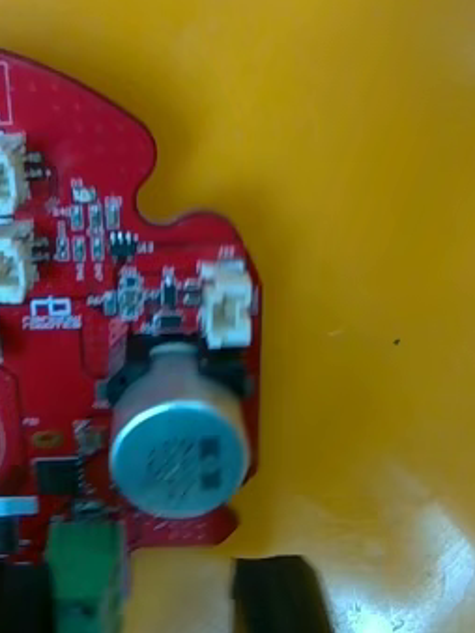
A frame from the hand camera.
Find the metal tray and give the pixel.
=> Not visible
